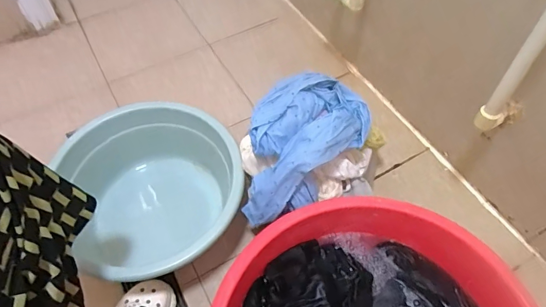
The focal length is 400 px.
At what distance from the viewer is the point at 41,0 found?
122.1cm

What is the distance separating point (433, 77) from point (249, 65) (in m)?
0.571

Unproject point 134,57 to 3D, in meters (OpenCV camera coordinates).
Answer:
(-0.497, -0.342, 1.417)

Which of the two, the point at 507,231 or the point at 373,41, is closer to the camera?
the point at 507,231

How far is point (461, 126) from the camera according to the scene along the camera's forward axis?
880mm

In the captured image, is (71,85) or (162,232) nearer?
(162,232)

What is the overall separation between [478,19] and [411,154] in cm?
36.9

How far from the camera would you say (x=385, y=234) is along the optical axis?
2.453 ft

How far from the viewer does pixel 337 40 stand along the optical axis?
1.204 meters

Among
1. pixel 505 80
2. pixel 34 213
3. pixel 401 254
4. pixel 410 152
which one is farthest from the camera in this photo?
pixel 410 152

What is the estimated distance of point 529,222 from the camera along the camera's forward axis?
2.734 ft

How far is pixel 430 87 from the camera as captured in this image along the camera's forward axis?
0.921 m

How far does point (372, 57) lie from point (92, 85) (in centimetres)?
81.1

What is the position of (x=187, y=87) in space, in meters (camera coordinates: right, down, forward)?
(-0.247, -0.189, 1.142)

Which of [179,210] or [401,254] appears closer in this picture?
[401,254]

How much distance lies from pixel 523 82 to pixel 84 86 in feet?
3.617

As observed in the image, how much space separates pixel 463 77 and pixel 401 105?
286 mm

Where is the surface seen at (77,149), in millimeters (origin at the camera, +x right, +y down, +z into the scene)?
(-434, -9, 882)

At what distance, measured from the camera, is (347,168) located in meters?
0.761

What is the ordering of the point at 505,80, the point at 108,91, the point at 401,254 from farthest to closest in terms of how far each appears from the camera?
the point at 108,91 > the point at 401,254 > the point at 505,80

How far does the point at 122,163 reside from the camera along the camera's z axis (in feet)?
3.137

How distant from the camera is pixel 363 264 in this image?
0.725 metres

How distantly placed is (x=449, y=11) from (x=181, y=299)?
80.1cm
